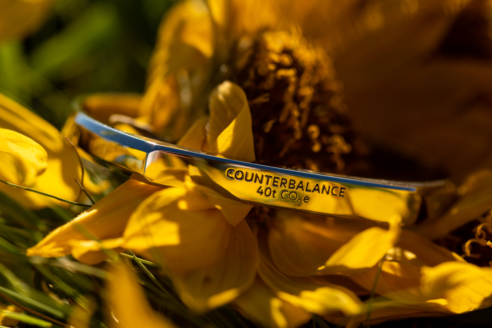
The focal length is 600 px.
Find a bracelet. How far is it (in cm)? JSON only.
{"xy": [254, 175], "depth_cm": 9.0}
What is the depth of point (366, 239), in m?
0.087
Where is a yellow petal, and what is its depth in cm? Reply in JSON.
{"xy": [95, 225], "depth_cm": 8.6}
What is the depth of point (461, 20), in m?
0.154
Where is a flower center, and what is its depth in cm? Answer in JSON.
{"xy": [295, 104], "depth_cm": 11.8}
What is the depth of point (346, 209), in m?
0.097
